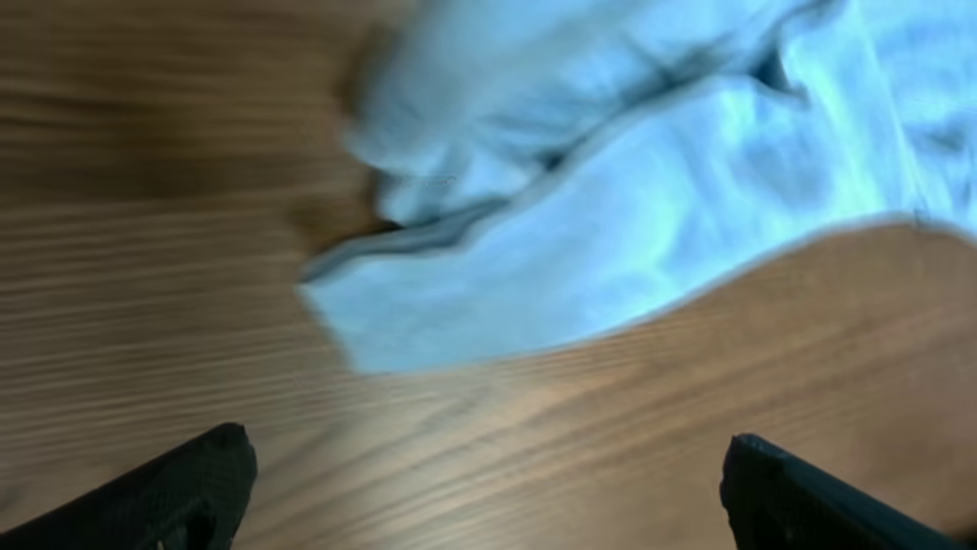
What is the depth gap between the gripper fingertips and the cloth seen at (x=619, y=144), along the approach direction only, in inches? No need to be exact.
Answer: About 3 in along the axis.
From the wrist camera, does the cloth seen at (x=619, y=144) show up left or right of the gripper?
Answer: Pretty sure it's right.
